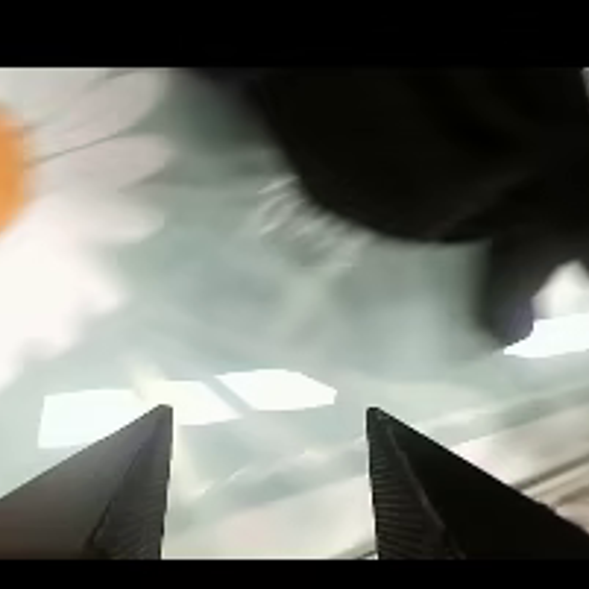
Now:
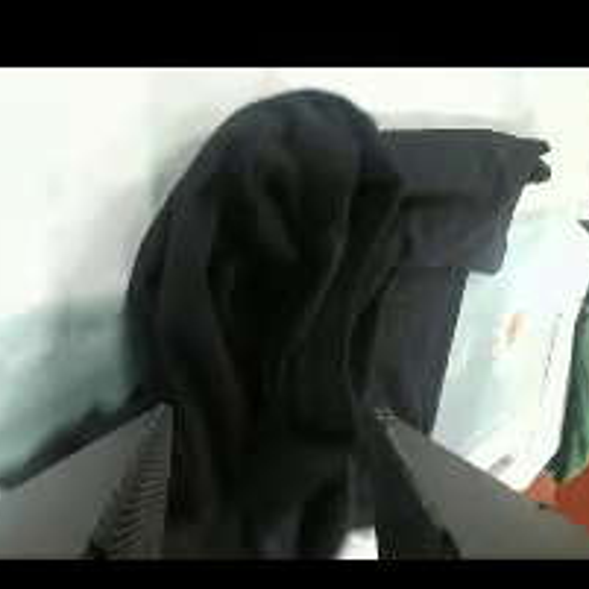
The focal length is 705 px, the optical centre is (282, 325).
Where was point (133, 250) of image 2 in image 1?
out of view
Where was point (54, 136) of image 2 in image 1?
out of view
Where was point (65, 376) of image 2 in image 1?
out of view
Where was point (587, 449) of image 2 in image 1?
out of view
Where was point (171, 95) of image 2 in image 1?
out of view
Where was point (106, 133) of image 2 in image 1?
out of view
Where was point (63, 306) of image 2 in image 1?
out of view
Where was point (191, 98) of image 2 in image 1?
out of view
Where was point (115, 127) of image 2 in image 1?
out of view
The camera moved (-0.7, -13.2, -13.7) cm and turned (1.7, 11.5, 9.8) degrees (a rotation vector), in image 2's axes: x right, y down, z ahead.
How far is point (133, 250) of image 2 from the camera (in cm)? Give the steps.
In image 1: out of view, so can't triangulate
Depth by eye ≈ 30.7 cm
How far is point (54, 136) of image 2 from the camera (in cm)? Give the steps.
In image 1: out of view, so can't triangulate
Depth by eye ≈ 26.1 cm
